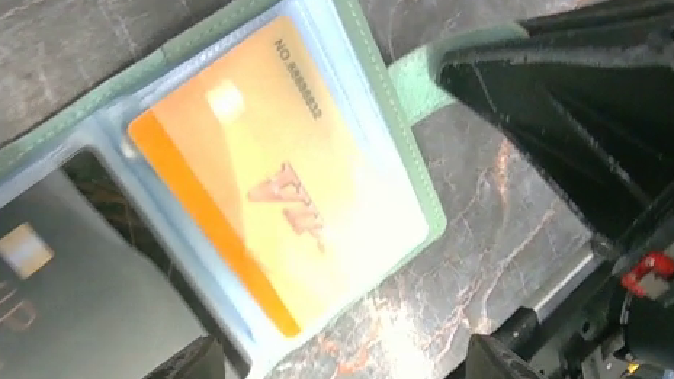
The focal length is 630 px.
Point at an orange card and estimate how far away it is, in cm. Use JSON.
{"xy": [308, 219], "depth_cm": 19.6}
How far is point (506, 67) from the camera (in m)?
0.182
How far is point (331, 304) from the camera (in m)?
0.213
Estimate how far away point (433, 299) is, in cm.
25.9
